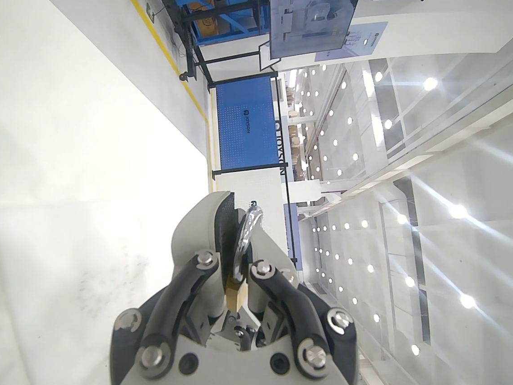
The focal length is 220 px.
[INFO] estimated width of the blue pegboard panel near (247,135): 880 millimetres
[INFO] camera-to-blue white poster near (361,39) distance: 2546 millimetres
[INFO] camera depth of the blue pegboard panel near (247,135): 3359 millimetres
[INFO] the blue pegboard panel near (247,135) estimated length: 1406 millimetres
